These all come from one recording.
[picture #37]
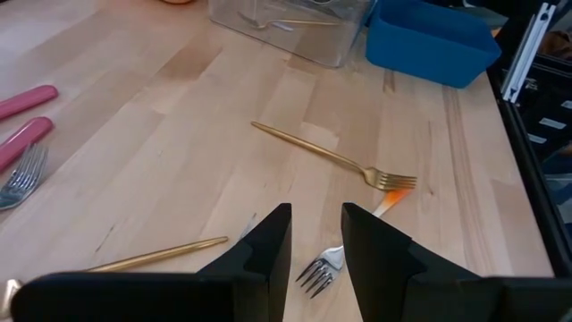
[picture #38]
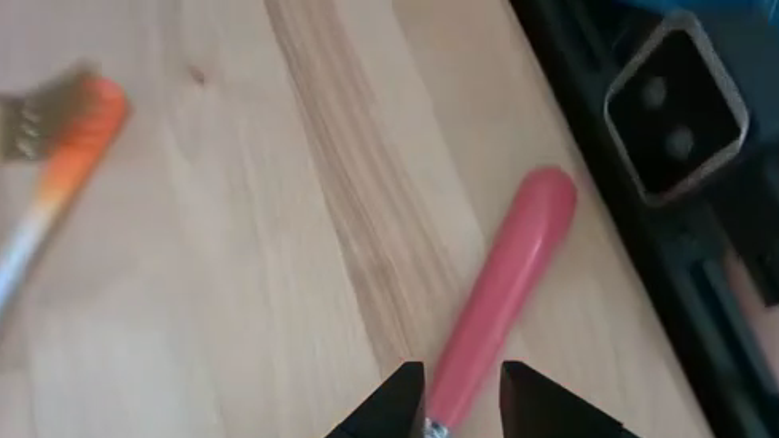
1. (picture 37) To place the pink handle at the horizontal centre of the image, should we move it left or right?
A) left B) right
B
